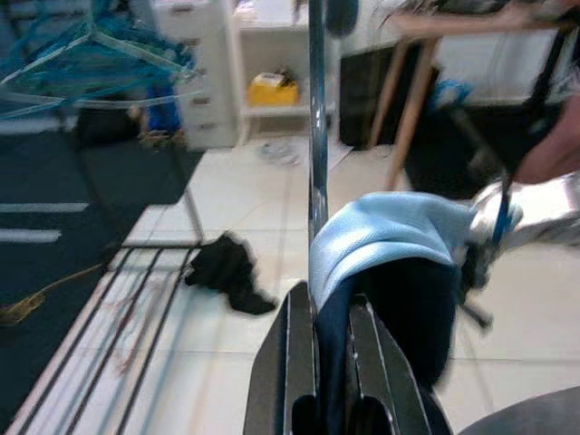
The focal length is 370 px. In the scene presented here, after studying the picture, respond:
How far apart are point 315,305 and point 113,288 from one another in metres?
1.29

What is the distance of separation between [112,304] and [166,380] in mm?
333

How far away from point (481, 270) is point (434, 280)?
287 millimetres

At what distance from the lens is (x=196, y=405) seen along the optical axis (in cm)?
92.1

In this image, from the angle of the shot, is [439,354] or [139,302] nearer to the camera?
[439,354]

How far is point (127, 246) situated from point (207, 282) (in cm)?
28.8

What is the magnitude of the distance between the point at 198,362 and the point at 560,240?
926mm

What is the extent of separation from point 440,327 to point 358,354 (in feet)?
0.15

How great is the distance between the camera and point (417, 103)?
1234mm

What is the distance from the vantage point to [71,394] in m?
0.93

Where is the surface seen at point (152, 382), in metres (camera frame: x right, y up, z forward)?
(-0.373, -0.439, 0.969)

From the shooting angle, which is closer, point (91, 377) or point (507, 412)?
point (507, 412)

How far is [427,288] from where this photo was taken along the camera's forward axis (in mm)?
105

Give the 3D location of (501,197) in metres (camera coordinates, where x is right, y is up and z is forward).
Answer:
(0.188, 0.019, 0.329)

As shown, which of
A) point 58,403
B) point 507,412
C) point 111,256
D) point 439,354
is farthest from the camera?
point 111,256

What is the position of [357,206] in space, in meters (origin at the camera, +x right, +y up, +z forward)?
(0.018, 0.003, 0.103)

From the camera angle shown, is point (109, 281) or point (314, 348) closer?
point (314, 348)

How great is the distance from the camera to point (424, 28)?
3.550ft

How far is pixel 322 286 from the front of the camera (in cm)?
8.6

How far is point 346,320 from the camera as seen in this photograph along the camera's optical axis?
0.266ft

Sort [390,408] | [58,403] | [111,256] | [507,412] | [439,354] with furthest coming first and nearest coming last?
[111,256] > [58,403] > [507,412] > [439,354] > [390,408]

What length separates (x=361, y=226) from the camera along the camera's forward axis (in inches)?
3.74

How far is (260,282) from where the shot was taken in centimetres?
125.6
